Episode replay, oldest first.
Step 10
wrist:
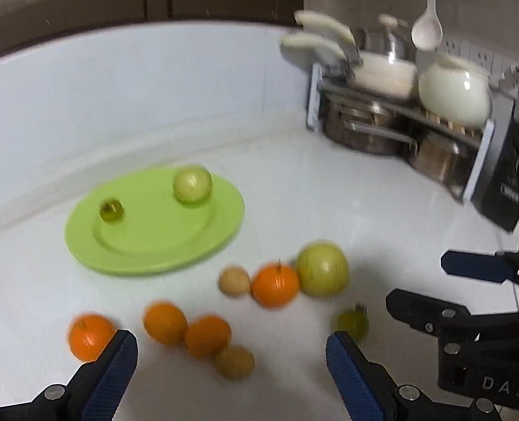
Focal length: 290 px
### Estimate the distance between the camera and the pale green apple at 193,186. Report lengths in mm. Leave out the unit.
351

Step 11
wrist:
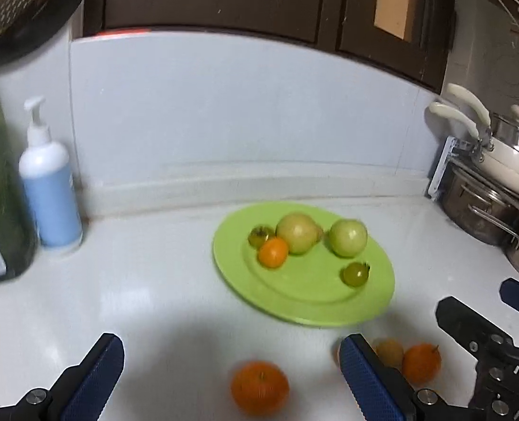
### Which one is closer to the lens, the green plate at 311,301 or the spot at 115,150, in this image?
green plate at 311,301

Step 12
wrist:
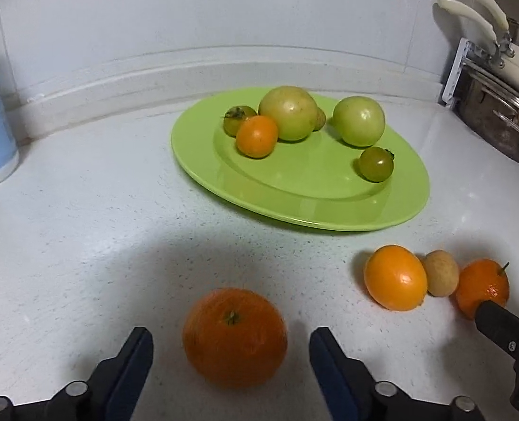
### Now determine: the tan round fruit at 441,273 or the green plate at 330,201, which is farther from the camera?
green plate

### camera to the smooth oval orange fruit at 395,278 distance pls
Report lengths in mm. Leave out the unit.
133

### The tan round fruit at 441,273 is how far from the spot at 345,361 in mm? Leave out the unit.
104

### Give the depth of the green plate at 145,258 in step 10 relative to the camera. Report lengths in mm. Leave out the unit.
274

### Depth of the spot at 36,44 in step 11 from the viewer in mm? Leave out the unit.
223

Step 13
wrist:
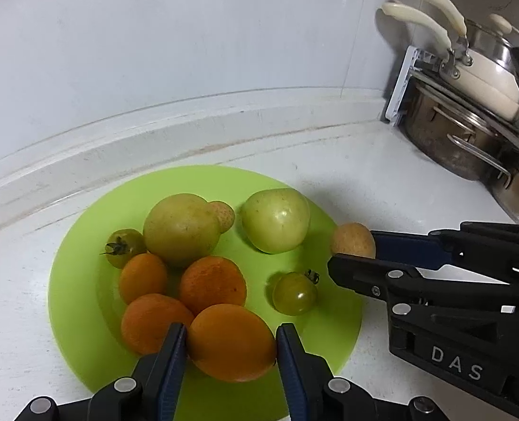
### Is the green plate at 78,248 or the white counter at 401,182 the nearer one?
green plate

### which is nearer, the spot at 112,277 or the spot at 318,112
spot at 112,277

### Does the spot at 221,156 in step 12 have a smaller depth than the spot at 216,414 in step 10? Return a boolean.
False

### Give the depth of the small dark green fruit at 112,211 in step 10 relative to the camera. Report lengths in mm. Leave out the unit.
321

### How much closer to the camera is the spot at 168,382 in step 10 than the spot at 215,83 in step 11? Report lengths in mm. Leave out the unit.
179

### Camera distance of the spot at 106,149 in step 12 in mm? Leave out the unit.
240

